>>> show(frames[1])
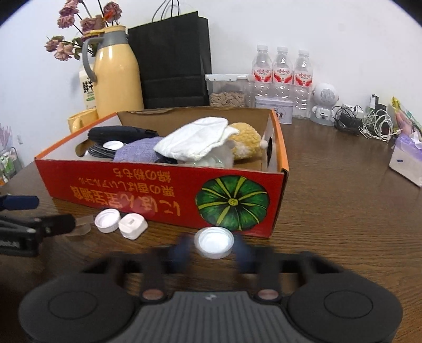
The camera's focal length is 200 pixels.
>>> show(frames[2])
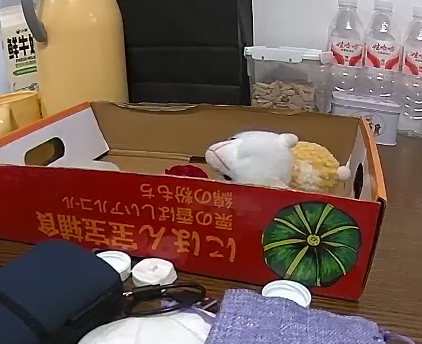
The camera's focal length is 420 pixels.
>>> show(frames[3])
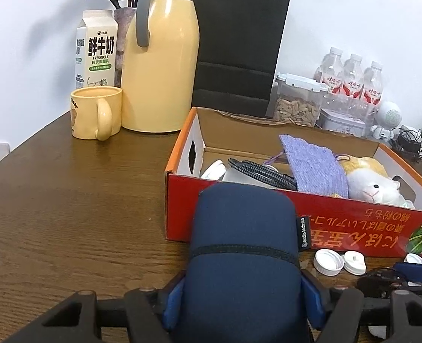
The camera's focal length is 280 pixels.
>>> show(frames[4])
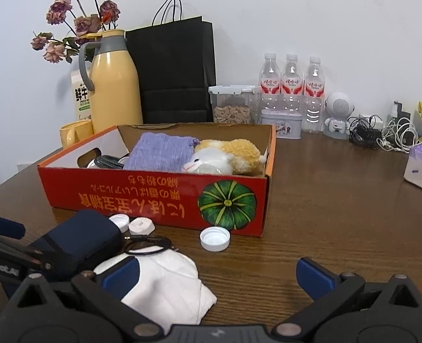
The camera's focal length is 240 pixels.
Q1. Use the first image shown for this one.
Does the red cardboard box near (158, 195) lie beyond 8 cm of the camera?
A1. Yes

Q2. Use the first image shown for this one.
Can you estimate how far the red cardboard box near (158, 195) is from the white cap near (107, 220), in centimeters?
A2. About 7.0 cm

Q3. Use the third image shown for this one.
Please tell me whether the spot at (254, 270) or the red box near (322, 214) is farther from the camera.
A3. The red box near (322, 214)

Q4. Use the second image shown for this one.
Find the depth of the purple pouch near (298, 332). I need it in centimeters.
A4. About 19.0 cm

